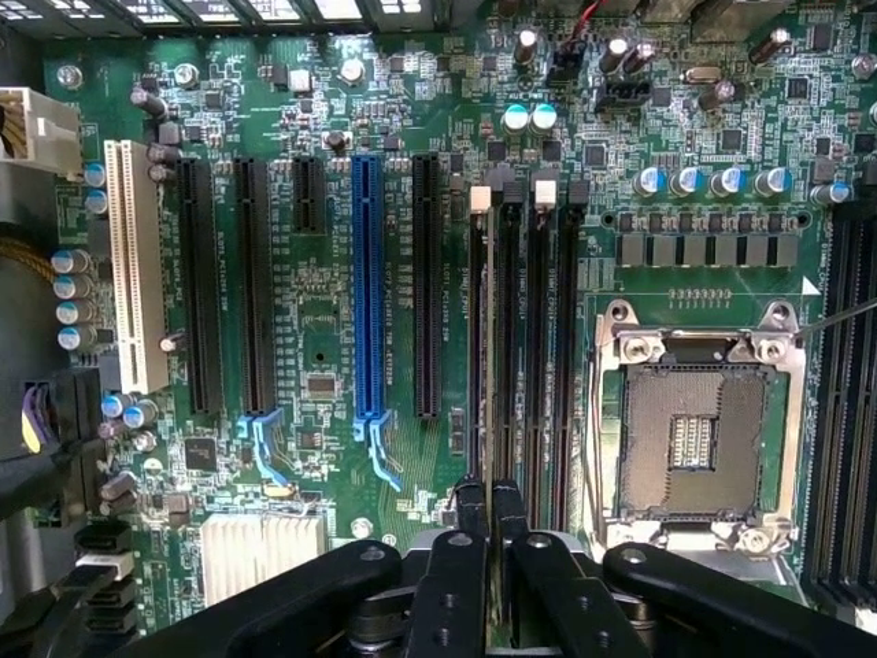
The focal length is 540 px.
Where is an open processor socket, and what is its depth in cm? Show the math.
Position in the image: (692, 439)
Opposite edges: (589, 431), (799, 442)
Apparent size = sqrt((799 - 589)^2 + (442 - 431)^2) = 210 px
Physical size: about 7.6 cm
Depth = focal length * physical size / apparent size = 540 * 7.6 / 210 = 19.5 cm
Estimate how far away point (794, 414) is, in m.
0.190
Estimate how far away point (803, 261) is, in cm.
18.5
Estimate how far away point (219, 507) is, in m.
0.206
